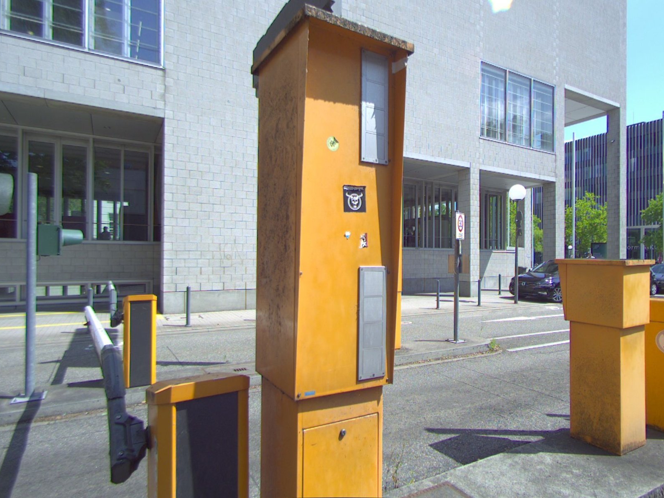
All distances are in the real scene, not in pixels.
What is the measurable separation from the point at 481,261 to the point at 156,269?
14343mm

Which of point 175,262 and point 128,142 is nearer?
point 175,262

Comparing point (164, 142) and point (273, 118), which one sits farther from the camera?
point (164, 142)

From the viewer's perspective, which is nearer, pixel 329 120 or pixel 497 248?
pixel 329 120

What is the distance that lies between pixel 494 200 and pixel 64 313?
18738 mm

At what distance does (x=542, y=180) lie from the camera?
732 inches

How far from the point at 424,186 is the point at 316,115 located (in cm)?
1760

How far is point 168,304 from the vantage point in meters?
10.4

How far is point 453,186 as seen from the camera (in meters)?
19.2

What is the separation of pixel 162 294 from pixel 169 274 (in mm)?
501

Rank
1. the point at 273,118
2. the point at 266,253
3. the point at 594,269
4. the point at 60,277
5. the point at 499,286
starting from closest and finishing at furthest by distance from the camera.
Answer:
the point at 273,118 < the point at 266,253 < the point at 594,269 < the point at 60,277 < the point at 499,286

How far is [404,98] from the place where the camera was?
1342 millimetres

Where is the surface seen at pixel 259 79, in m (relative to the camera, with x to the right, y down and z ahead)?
(-0.26, -0.58, 1.46)

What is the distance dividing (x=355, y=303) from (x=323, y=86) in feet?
36.7

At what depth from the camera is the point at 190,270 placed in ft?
35.0

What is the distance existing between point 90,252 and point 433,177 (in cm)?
1340

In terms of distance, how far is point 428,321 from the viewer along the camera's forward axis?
30.4ft

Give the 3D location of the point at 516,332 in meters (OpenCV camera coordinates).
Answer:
(3.53, 1.53, 7.70)

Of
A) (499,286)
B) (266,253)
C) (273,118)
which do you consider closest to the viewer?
(273,118)

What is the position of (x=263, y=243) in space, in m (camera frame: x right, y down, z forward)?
(-0.25, -0.02, 1.50)

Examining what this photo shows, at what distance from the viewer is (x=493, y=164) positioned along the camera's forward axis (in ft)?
53.4

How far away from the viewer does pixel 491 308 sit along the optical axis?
1177 cm

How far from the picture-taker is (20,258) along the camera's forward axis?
3.90 m
